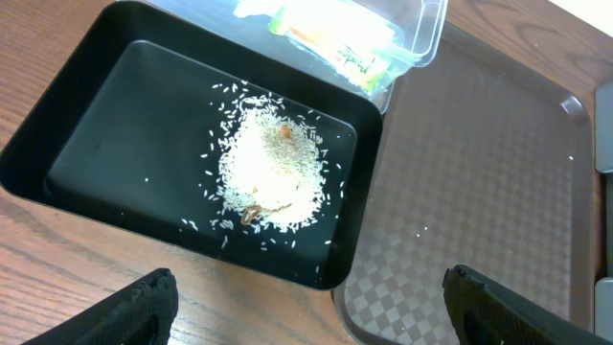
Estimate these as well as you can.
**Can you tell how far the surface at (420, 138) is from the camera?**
The surface at (420, 138) sits about 36.6 cm away.

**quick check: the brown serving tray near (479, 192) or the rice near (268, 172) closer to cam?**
It's the rice.

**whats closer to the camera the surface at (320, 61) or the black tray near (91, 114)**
The black tray near (91, 114), it seems.

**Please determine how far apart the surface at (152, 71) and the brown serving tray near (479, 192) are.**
My estimate is 38.1 cm.

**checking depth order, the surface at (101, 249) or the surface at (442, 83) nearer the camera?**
Closer: the surface at (101, 249)

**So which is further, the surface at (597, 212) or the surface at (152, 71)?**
That's the surface at (597, 212).

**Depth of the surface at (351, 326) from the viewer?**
Around 28.3 cm.

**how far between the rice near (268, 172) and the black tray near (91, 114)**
Straight line: 16.5 cm.

